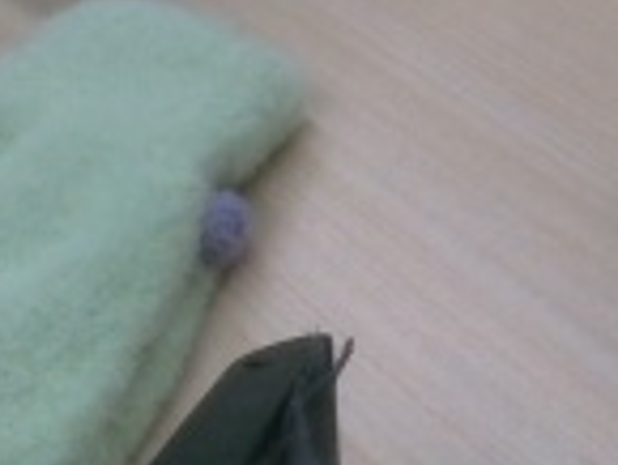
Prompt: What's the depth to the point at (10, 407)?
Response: approx. 5.8 in

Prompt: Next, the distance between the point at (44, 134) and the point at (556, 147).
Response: approx. 3.7 in

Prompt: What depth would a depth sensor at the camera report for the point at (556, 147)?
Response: approx. 7.0 in

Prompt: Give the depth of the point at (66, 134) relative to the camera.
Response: approx. 7.1 in

